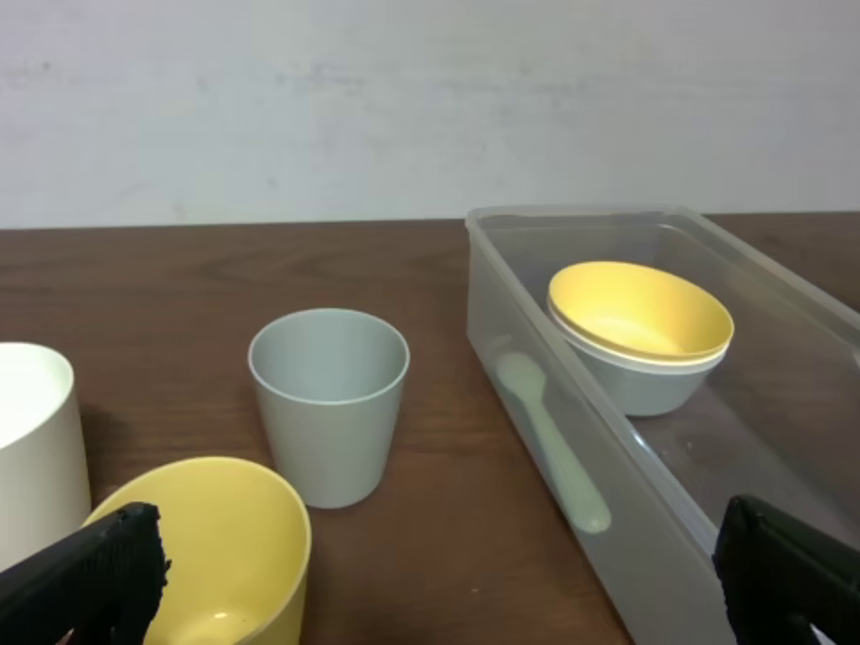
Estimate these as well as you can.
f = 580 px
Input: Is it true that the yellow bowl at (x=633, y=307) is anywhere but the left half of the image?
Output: Yes
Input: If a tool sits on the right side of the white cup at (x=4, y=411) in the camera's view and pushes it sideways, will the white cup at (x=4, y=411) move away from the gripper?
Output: Yes
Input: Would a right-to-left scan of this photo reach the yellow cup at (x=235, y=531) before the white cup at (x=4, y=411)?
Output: Yes
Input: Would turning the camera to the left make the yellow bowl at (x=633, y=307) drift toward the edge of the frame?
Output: Yes
